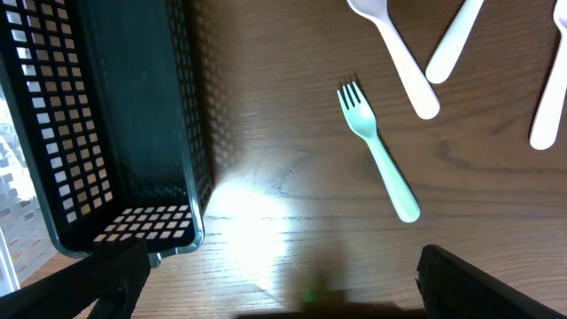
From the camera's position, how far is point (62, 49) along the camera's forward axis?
24.5 cm

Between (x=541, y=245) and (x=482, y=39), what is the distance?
228 millimetres

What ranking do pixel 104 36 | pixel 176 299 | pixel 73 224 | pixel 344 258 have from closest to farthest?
1. pixel 73 224
2. pixel 104 36
3. pixel 344 258
4. pixel 176 299

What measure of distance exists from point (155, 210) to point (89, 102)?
122 mm

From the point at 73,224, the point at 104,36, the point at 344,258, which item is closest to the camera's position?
the point at 73,224

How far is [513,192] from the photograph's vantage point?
29.2 cm

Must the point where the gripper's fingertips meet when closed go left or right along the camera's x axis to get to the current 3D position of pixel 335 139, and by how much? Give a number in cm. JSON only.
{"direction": "right", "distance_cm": 5.5}

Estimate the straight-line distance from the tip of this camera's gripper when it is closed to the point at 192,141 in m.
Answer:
0.174

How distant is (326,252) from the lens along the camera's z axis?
0.320 m

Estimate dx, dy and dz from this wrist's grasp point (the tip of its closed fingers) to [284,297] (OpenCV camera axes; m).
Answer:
(0.005, 0.130, 0.244)

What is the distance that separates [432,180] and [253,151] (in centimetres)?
18.6

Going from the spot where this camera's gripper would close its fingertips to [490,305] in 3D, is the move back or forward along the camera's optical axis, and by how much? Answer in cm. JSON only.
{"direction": "back", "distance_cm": 3.1}

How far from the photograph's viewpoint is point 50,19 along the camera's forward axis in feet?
0.776

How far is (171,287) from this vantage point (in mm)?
344

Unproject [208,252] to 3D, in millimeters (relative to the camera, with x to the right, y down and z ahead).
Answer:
(-83, 108, 329)

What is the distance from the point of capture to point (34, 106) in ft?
0.736

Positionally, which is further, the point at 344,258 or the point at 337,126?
the point at 344,258

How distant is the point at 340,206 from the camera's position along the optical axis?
306mm

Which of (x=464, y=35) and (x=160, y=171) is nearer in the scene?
(x=464, y=35)

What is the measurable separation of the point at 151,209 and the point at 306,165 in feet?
0.545

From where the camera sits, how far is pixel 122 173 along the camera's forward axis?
11.98 inches

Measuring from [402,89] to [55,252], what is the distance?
417 mm

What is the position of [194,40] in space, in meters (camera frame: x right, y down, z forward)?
(-0.082, -0.112, 0.271)

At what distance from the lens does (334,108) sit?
28.0 centimetres

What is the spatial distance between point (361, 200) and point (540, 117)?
0.183m

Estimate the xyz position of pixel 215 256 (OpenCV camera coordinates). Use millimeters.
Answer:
(-75, 113, 329)

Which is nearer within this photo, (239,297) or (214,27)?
(214,27)
